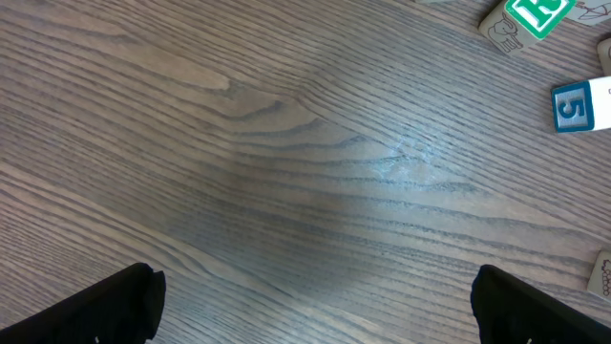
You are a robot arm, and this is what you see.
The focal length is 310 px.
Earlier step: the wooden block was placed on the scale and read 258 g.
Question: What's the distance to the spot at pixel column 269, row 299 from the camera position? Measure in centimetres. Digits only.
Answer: 22.5

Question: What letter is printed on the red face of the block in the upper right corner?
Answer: The letter face on that block is green, not red.

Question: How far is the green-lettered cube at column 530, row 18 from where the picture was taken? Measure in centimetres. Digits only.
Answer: 17.7

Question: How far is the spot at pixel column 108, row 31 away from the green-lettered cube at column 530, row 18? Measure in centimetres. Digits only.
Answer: 27.5

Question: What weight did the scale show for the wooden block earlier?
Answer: The scale showed 258 g.

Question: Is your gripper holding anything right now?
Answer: No, the gripper's fingers are apart with nothing between them.

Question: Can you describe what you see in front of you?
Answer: I see a brown wood-grain surface that is mostly empty, with several pale wooden blocks along the right side and upper right corner. One block has a green face and another has a blue-framed face. Two dark gripper fingertips show at the bottom left and bottom right.

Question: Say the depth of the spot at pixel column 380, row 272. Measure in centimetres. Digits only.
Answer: 22.0

